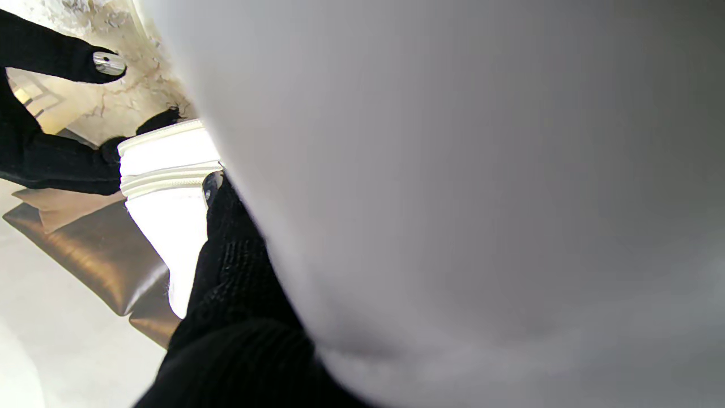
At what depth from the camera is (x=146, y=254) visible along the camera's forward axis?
531 millimetres

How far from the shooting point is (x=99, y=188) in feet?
0.671

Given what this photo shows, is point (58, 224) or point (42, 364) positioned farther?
point (58, 224)

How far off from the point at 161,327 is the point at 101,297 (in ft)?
0.397

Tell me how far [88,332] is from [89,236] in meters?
0.199

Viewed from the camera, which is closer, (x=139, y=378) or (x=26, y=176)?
(x=26, y=176)

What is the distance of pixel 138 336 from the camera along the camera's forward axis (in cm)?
43.8

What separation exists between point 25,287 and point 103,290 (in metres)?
0.132

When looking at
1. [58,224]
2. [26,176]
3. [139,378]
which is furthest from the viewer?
[58,224]

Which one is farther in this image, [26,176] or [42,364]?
[42,364]

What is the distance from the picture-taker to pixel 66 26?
0.327 metres

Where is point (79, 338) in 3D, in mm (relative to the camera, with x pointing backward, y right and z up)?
(-435, -392, -177)

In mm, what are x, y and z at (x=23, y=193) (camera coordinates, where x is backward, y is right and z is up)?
(-627, -685, 43)

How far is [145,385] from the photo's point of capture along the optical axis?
399 mm

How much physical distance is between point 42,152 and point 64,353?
41.0 cm

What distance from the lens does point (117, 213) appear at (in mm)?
592

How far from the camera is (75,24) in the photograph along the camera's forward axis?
0.312 meters

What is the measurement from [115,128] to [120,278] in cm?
25.3

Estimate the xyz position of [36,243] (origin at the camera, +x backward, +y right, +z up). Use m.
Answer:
(-0.542, -0.568, -0.053)

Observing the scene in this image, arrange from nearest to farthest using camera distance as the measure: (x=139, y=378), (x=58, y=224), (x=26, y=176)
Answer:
(x=26, y=176) < (x=139, y=378) < (x=58, y=224)

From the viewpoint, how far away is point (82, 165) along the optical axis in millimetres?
177

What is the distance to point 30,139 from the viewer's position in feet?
0.544

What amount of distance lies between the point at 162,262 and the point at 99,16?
14.50 inches
